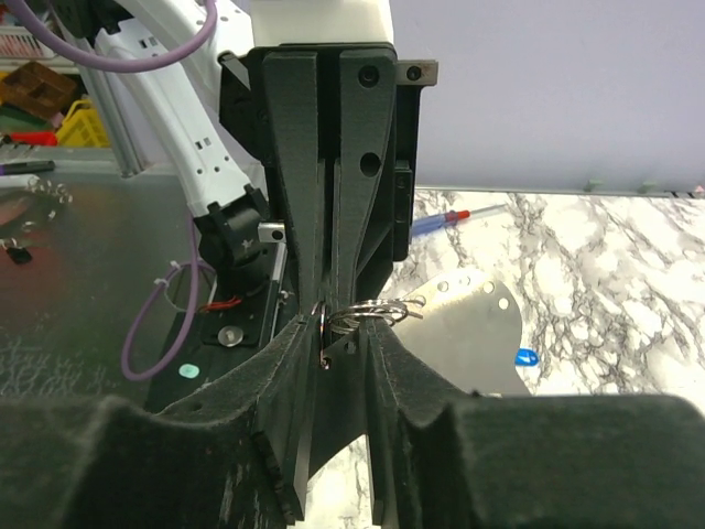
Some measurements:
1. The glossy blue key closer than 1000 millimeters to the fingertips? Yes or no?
yes
